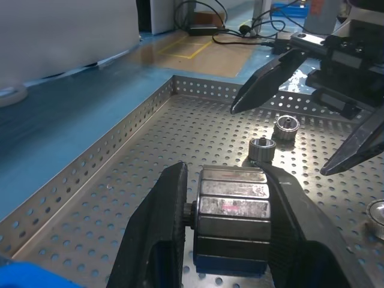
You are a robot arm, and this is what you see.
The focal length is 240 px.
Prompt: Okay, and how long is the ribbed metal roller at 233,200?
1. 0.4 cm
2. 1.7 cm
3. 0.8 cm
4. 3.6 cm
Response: 4

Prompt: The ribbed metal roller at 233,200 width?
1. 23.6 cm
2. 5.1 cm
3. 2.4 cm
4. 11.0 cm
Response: 3

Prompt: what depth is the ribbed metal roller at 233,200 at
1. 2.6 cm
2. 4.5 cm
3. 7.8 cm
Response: 3

